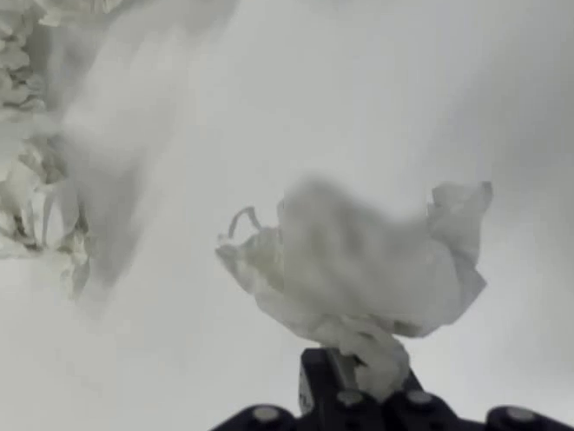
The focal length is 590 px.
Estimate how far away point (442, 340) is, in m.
0.32
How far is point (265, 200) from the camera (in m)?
0.26
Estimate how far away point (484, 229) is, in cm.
29.0
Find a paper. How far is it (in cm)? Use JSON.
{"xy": [30, 206], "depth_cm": 23.2}
